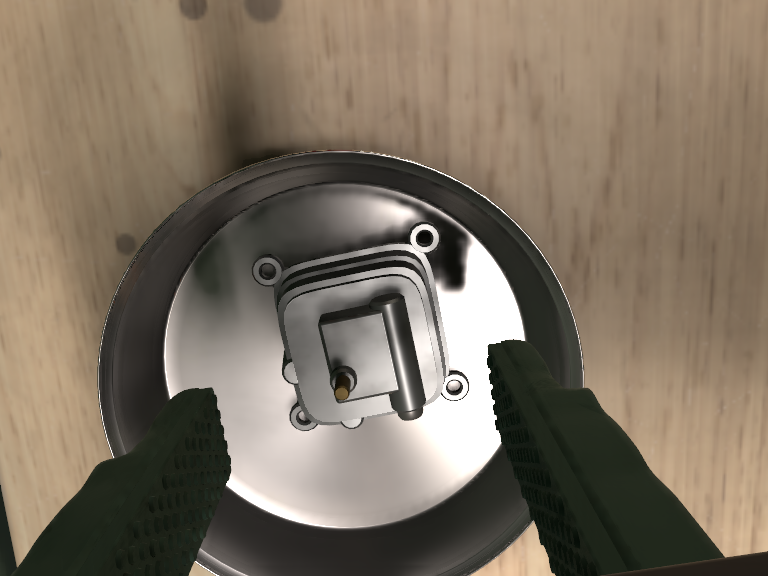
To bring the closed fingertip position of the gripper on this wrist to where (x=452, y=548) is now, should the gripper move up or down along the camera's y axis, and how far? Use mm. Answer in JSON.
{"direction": "down", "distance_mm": 58}

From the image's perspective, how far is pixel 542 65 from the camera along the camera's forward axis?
239 millimetres

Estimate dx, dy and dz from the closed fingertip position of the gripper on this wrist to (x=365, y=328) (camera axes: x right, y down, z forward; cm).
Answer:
(0.2, -1.9, 2.5)

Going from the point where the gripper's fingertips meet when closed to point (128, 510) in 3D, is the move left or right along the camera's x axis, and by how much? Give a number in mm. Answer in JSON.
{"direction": "left", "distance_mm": 37}

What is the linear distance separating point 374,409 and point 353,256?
0.05m

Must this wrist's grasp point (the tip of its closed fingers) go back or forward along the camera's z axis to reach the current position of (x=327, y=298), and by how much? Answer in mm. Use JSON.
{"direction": "forward", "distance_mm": 33}

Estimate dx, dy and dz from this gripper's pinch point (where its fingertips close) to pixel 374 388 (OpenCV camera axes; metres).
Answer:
(0.004, -0.001, 0.029)

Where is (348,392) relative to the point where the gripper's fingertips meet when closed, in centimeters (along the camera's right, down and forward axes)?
(-0.3, -0.2, 1.6)

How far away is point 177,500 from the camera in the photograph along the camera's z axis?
14.3cm

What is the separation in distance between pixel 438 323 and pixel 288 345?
5.2 cm

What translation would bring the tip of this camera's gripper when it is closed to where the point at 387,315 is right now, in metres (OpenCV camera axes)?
(0.008, -0.023, 0.025)

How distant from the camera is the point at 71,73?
9.40 inches

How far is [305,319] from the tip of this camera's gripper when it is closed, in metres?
0.04

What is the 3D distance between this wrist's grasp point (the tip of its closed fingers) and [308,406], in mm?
45

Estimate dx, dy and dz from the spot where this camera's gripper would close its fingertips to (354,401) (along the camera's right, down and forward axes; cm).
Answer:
(-0.2, 0.5, 4.1)

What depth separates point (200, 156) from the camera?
0.804 feet

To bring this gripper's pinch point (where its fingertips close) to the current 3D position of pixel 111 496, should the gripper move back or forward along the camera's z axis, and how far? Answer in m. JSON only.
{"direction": "back", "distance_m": 0.056}

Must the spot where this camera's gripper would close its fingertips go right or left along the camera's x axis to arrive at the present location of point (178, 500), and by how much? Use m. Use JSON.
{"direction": "left", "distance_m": 0.034}

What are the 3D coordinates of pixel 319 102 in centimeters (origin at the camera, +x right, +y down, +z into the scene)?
(-2.2, -6.3, 24.2)
